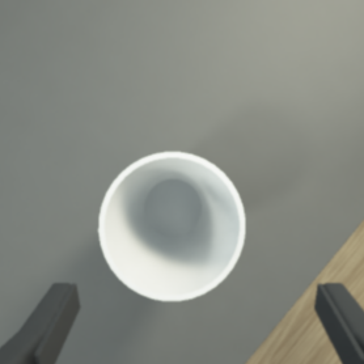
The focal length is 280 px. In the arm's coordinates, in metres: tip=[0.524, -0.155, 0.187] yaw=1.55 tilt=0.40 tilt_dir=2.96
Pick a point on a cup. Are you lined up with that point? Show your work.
Cup: at (172, 227)
Where the gripper would land: (183, 233)
Offset right in the image ≈ -0.011 m
Offset up in the image ≈ 0.007 m
Image right, in the arm's axes = (cos(yaw), sin(yaw)) = (cos(1.55), sin(1.55)) = (0.021, 1.000)
Image up, in the arm's axes = (-sin(yaw), cos(yaw)) = (-1.000, 0.021)
Move = offset right × image right + offset up × image up = -0.011 × (0.021, 1.000) + 0.007 × (-1.000, 0.021) = (-0.007, -0.011) m
New position = tip + move = (0.524, -0.155) + (-0.007, -0.011) = (0.517, -0.166) m
Length of the move = √((-0.007)² + (-0.011)²) = 0.013 m
Lined up (within 0.02 m)? 0.013 < 0.02, so yes
